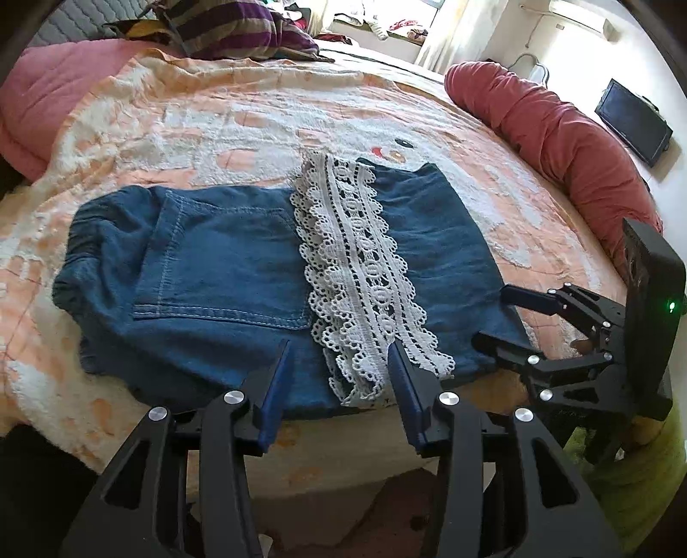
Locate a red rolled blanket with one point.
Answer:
(558,142)

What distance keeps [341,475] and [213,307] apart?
0.126 m

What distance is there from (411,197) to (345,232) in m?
0.110

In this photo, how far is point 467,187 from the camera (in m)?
0.354

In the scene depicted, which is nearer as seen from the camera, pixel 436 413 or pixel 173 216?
pixel 436 413

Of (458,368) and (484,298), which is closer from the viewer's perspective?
(458,368)

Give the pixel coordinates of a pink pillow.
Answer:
(43,99)

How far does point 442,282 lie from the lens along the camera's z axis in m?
0.193

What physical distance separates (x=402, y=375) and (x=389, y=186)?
20.3 cm

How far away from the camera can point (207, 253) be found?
0.492ft

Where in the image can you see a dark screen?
(631, 125)

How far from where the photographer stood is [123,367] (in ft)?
0.290

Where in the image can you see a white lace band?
(365,279)

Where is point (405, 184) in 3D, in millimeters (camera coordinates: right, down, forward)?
(66, -101, 254)

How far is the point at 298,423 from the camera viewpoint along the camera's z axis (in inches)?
5.22

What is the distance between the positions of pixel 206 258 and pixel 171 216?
0.039 m

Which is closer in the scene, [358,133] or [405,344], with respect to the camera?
[405,344]

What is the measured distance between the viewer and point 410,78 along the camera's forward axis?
84.8 cm

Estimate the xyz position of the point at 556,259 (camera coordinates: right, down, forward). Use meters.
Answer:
(0.335, -0.036, 0.308)

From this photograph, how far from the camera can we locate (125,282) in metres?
0.100

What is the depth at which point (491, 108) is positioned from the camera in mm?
643
